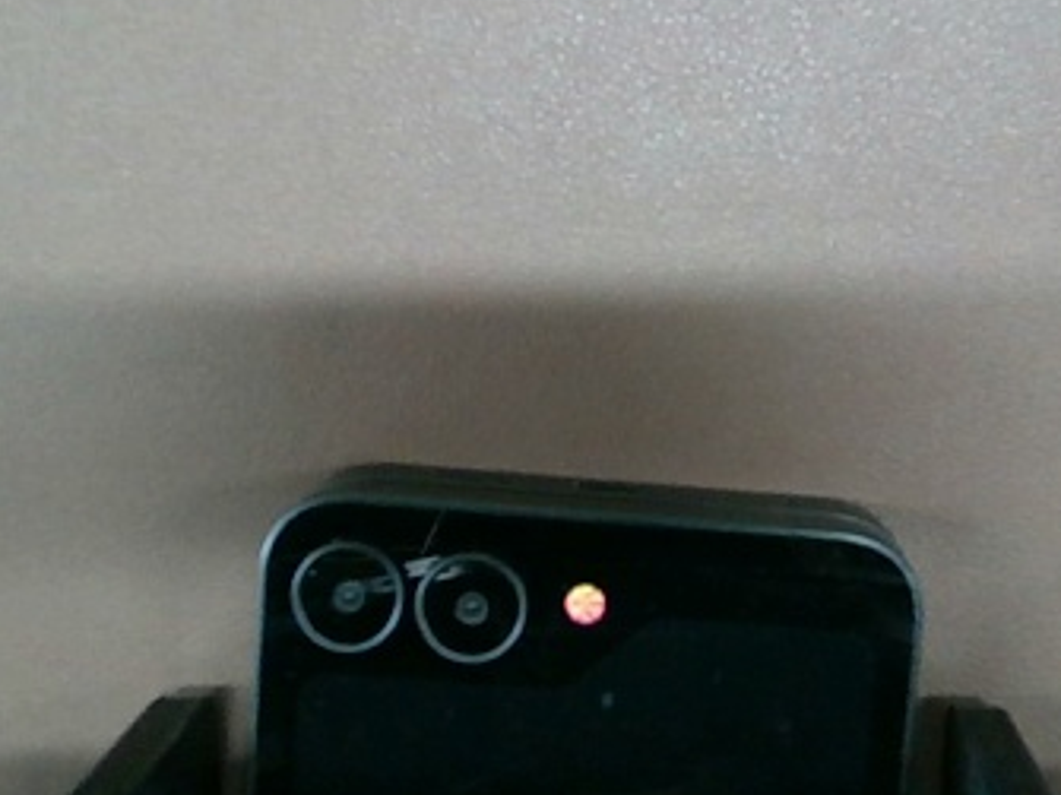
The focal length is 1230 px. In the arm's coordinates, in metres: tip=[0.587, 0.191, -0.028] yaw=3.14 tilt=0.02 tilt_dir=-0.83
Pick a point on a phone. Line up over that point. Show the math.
Phone: pixel (578, 758)
Going straight down, the gripper lands at: (585, 731)
Error right in the picture ≈ 0.002 m
Error up in the picture ≈ 0.012 m (measured parallel to the ground, though from here the point appears below the landing spot)
Picture right, in the arm's axes = (cos(yaw), sin(yaw)) = (cos(3.14), sin(3.14)) = (-1.000, 0.002)
Picture up, in the arm's axes = (-sin(yaw), cos(yaw)) = (-0.002, -1.000)
Move = error right × picture right + error up × picture up = 0.002 × (-1.000, 0.002) + 0.012 × (-0.002, -1.000) = (-0.002, -0.012) m
Goal = tip + move = (0.587, 0.191) + (-0.002, -0.012) = (0.585, 0.179) m
Length of the move = √((-0.002)² + (-0.012)²) = 0.012 m
Lined up to begin with (within 0.02 m)? 0.012 < 0.02, so yes
